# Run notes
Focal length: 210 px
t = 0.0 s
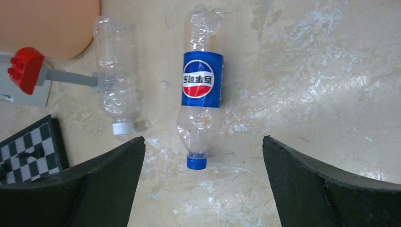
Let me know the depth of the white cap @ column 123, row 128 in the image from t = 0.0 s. 0.359m
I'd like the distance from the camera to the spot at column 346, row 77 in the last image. 0.265m
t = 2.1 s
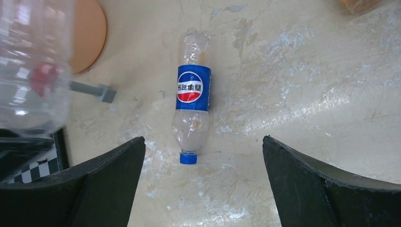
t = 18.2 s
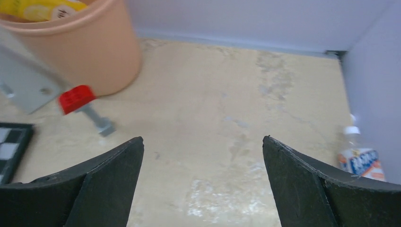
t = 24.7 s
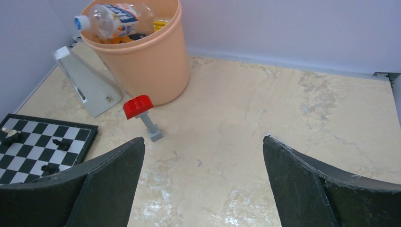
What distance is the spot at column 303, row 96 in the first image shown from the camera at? 0.285m
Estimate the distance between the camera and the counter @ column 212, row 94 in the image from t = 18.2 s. 0.557m
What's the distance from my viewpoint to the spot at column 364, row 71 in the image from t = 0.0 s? 0.258m
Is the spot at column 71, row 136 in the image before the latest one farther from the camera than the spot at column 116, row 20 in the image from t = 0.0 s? yes
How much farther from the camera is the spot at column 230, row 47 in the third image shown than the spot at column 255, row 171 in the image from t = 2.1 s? 0.282m
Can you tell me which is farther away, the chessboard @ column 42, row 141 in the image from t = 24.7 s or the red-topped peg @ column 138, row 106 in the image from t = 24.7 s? the chessboard
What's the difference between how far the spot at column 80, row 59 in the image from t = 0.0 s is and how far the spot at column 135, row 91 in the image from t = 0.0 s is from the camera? 0.066m
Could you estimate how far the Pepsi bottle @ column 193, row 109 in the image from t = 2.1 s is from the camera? 0.342m
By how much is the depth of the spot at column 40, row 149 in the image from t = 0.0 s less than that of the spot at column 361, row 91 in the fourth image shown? 0.104m
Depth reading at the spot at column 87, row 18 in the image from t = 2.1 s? 0.442m
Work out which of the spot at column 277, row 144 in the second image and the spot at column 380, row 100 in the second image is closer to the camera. the spot at column 277, row 144 in the second image
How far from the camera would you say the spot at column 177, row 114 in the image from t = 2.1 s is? 0.353m
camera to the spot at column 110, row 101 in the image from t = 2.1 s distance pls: 0.475m
